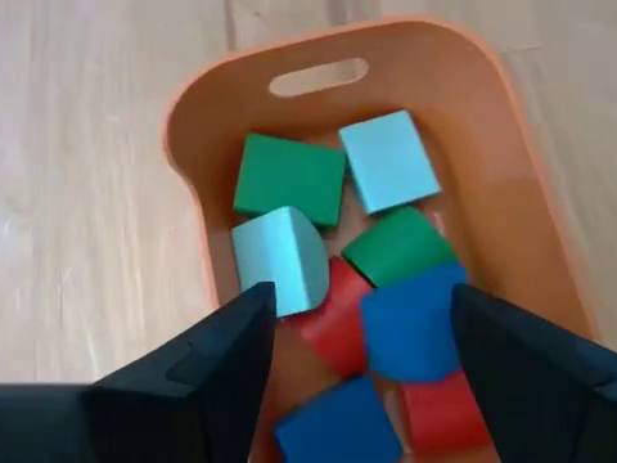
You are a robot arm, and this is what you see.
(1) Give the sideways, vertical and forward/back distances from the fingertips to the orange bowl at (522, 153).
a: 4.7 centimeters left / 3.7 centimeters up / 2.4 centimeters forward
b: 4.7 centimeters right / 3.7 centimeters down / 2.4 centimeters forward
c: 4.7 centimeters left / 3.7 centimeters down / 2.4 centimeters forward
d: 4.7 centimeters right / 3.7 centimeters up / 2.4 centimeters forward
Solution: d
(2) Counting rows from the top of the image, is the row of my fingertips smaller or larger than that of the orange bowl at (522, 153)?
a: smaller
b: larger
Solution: b
